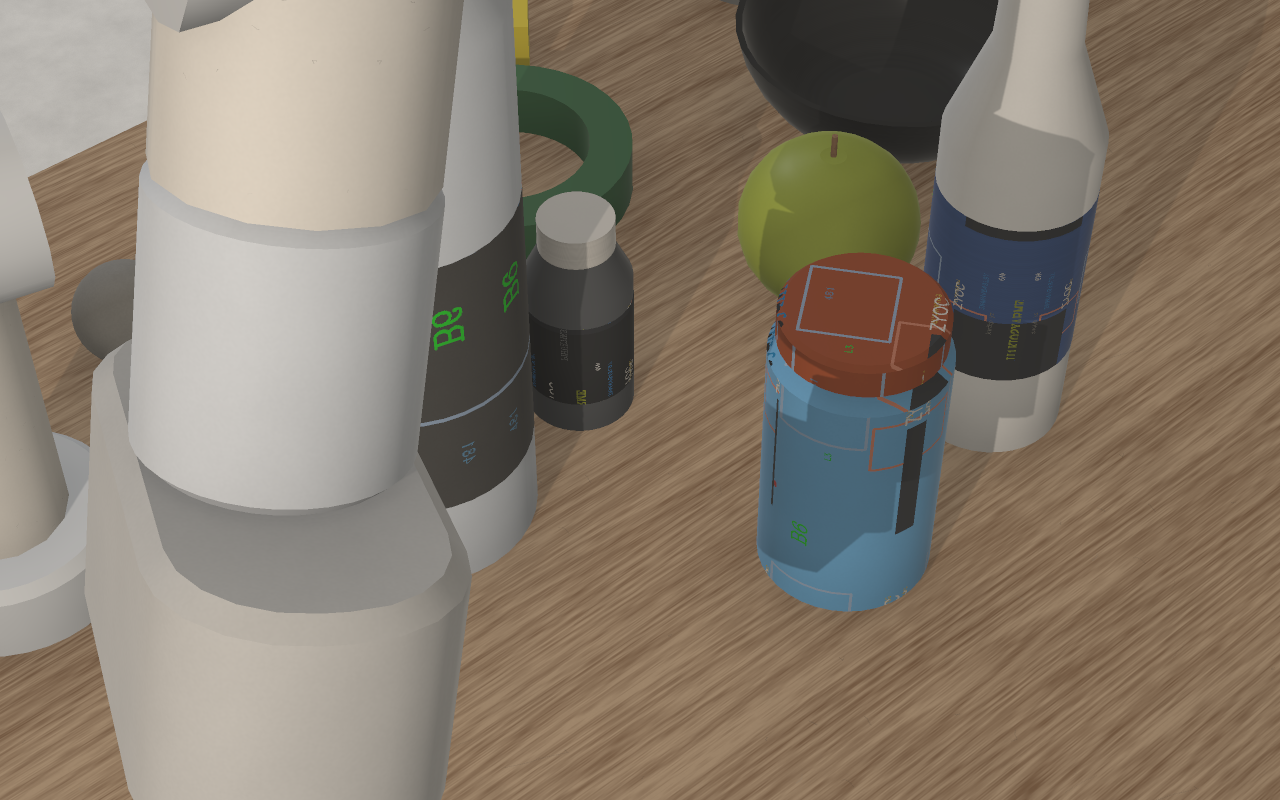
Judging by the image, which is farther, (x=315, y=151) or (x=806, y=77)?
(x=806, y=77)

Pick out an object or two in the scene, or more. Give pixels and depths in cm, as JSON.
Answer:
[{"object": "bowl", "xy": [864, 64], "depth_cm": 105.8}, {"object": "jar", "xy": [854, 430], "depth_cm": 75.7}]

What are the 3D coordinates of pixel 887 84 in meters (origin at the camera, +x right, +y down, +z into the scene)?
(0.115, -0.147, 1.048)

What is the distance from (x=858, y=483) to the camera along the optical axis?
0.775 metres

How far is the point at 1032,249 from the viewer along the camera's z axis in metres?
0.813

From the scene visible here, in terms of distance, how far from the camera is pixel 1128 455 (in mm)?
887

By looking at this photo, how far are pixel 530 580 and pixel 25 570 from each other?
18.2cm

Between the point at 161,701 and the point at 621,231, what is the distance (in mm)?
613

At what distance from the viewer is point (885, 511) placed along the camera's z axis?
787 millimetres

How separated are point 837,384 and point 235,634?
0.400 metres

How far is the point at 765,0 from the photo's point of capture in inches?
40.77

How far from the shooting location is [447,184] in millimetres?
712

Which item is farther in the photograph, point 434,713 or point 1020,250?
point 1020,250

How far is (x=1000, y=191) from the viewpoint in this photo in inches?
31.34

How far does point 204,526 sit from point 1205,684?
0.506 m

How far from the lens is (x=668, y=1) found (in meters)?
1.102

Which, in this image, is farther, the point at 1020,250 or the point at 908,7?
the point at 908,7

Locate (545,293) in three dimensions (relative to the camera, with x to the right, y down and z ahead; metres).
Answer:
(-0.036, -0.040, 0.852)
